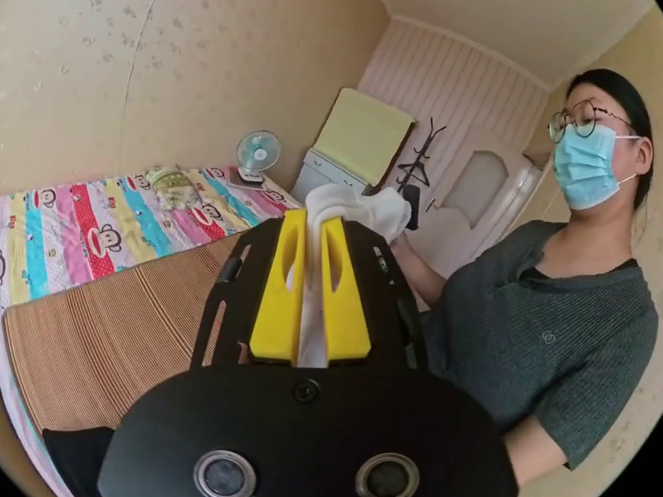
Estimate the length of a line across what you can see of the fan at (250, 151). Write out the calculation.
Real size: about 33.1 cm
Opposite edges: (238, 143), (271, 166)
Size in pixels = sqrt((271 - 238)^2 + (166 - 143)^2) = 40 px
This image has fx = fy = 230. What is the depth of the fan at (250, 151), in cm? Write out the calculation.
Distance from the camera = focal length * real size / size in pixels = 230 * 33.1 / 40 = 190.3 cm
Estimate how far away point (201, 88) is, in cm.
131.1
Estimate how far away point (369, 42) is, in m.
2.428
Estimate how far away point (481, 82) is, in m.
2.065
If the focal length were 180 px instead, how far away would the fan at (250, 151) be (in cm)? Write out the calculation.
Distance from the camera = focal length * real size / size in pixels = 180 * 33.1 / 40 = 148.9 cm
